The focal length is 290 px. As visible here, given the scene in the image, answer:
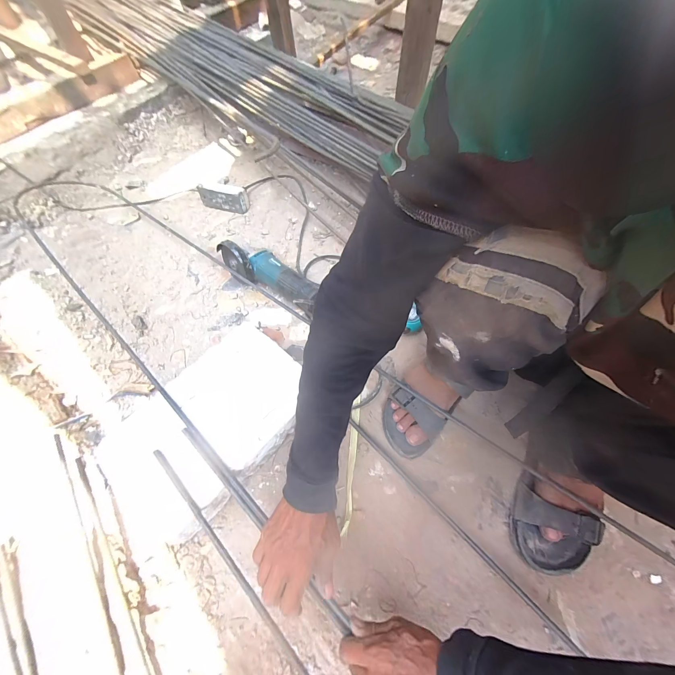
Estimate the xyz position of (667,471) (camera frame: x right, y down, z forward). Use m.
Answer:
(0.270, 0.109, 0.234)

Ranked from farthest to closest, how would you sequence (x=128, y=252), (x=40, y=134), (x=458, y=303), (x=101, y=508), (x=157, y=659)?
(x=40, y=134), (x=128, y=252), (x=101, y=508), (x=157, y=659), (x=458, y=303)

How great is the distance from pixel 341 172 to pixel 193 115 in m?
0.667

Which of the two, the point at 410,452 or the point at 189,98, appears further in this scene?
the point at 189,98

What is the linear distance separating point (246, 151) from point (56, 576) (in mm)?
1103

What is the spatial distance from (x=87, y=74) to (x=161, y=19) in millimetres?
376

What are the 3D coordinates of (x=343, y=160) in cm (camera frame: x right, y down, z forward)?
(1.6, -47.8, 77.4)

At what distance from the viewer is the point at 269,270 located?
0.656 m

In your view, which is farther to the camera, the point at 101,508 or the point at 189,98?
the point at 189,98

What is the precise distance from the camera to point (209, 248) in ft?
2.514

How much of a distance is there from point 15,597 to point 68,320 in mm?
538

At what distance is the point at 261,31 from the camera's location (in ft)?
4.039

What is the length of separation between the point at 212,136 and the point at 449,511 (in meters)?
1.269

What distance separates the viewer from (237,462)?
0.437 m

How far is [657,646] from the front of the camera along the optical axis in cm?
39.2

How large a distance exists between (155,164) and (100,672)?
3.979 feet

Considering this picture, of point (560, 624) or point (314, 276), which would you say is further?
point (314, 276)

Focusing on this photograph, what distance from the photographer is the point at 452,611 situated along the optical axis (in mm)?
417

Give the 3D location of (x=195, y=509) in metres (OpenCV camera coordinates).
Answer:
(-0.205, 0.247, 0.411)

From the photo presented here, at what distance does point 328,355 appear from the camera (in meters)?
0.306

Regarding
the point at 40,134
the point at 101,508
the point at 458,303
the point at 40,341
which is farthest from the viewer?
the point at 40,134

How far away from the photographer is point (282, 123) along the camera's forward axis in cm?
82.8

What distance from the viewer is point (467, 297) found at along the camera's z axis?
0.182m
